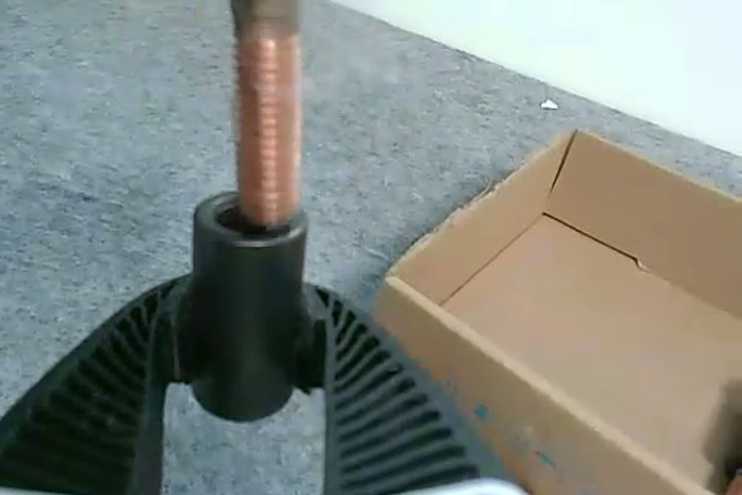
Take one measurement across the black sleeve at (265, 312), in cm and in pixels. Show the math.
Real size ~ 2.3 cm
Edges: (180, 295), (313, 322)
Apparent size = sqrt((313 - 180)**2 + (322 - 295)**2) = 136 px
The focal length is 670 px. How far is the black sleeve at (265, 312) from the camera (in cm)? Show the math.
Distance from the camera = focal length * real size / apparent size = 670 * 2.3 / 136 = 11.3 cm
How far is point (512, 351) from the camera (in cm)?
27.2
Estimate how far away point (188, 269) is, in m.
0.298
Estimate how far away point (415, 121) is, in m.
0.418
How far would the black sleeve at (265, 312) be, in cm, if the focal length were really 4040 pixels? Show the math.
Distance from the camera = focal length * real size / apparent size = 4040 * 2.3 / 136 = 68.3 cm
